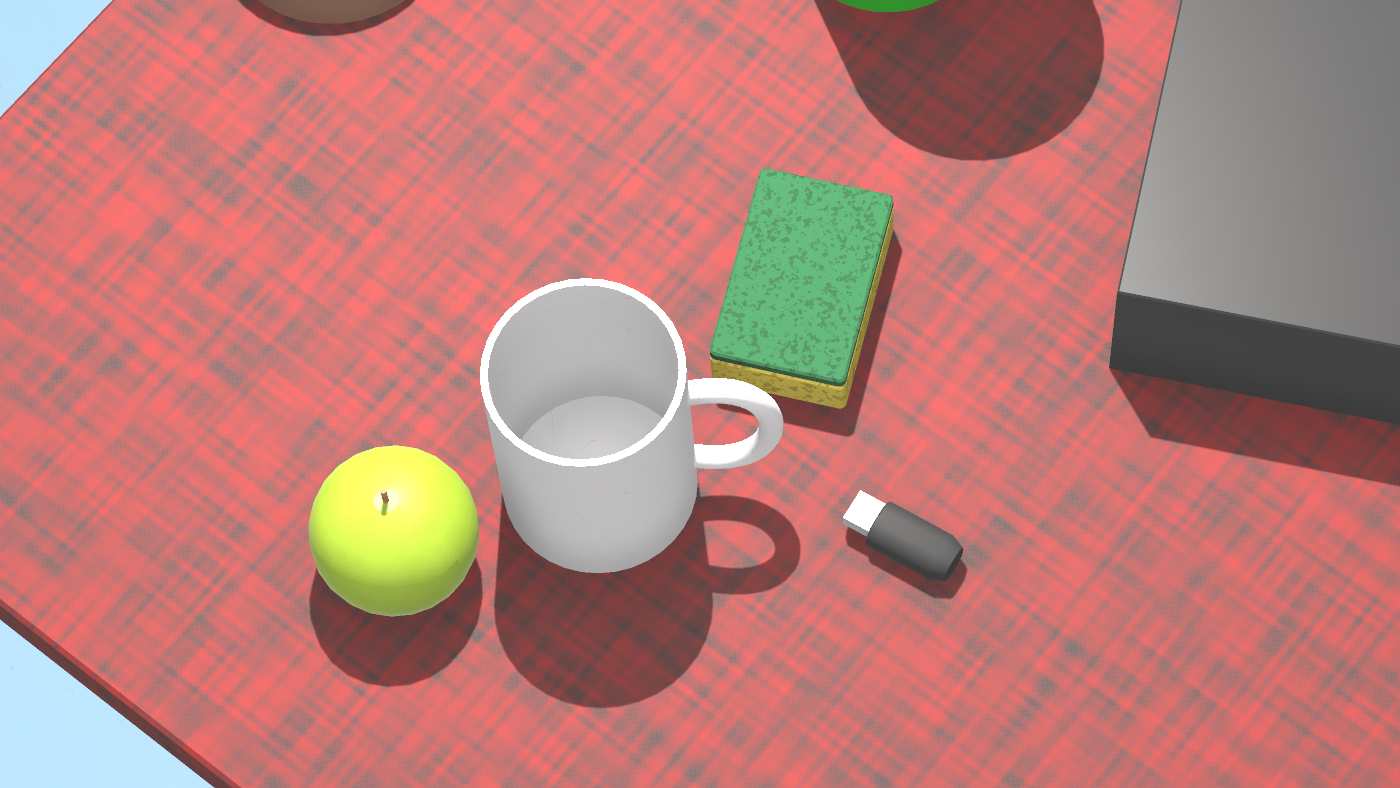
Q: How far away does the sponge at (802, 287) sit from the point where this was shot? Tell me briefly.
A: Roughly 185cm from the viewpoint.
Q: depth from camera for the point at (128, 326)
Tell me briefly.
A: 188cm or so.
Q: Checking: how far is the plug at (904, 537) from my camera right now? Tell me briefly.
A: Looks like 181cm.
Q: Estimate how far from the lens the mug at (596, 403) is. Tell me briefly.
A: Its depth is about 186cm.
